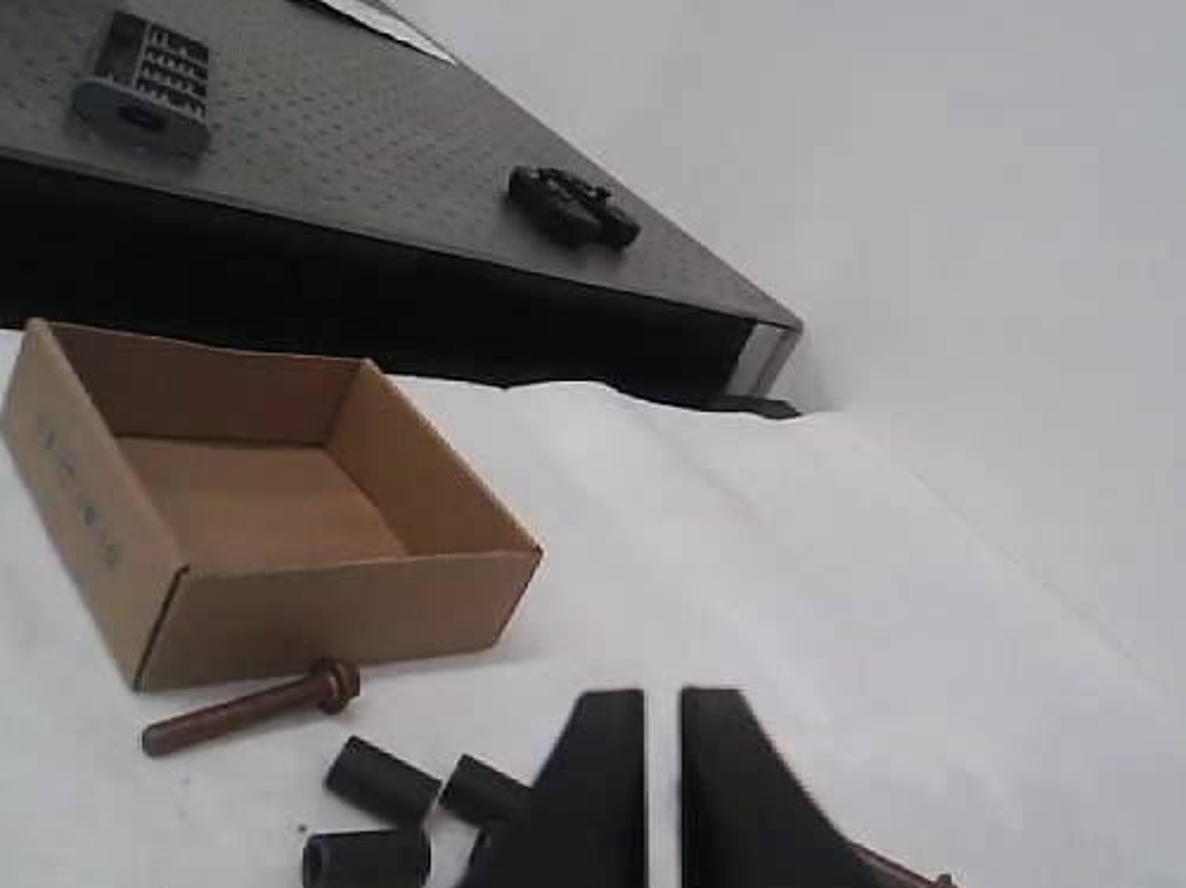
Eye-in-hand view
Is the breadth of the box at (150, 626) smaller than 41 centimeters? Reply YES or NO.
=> YES.
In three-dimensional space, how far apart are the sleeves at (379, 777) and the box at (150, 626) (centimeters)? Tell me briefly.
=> About 8.4 centimeters, straight-line.
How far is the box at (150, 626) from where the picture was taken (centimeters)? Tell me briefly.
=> Roughly 36.1 centimeters.
